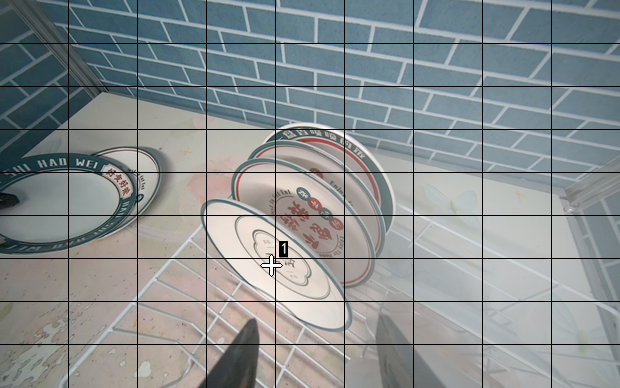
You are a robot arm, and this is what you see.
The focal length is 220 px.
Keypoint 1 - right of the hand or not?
no
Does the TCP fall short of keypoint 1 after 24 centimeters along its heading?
no
